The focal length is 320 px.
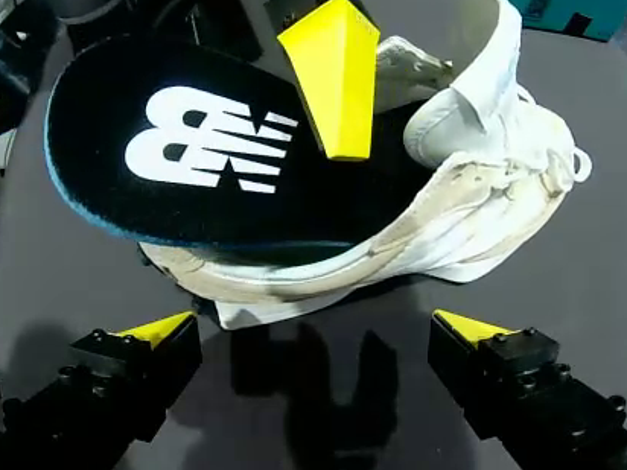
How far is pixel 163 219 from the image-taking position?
0.063m

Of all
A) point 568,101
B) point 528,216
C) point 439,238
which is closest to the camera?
point 439,238

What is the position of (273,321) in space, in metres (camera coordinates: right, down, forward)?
(-0.024, 0.052, 0.187)

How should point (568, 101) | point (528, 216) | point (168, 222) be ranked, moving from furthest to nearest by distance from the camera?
1. point (568, 101)
2. point (528, 216)
3. point (168, 222)

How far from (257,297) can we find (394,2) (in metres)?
0.358

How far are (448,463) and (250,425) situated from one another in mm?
133

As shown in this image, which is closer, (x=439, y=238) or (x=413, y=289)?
(x=439, y=238)

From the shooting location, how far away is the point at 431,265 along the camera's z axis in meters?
0.152

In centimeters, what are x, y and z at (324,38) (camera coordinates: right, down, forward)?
(0.3, -4.9, 7.0)

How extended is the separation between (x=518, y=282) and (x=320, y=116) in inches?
8.02

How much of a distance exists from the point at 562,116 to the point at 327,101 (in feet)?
1.068

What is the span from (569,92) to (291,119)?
1.217ft

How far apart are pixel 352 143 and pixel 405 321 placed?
14.7 centimetres

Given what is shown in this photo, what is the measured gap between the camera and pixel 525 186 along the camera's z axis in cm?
15.4

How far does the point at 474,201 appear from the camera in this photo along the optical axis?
121 millimetres

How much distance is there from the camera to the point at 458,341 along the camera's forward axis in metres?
0.088

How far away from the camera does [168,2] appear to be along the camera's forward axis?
0.092 m

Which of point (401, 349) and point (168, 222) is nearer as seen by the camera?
point (168, 222)

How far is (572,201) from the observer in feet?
0.719

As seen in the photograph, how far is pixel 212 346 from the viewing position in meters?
0.188

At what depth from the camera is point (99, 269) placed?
0.199 meters

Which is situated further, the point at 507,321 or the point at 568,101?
the point at 568,101

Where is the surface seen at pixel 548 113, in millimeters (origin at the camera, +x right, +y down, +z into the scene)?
(169, -82, 173)
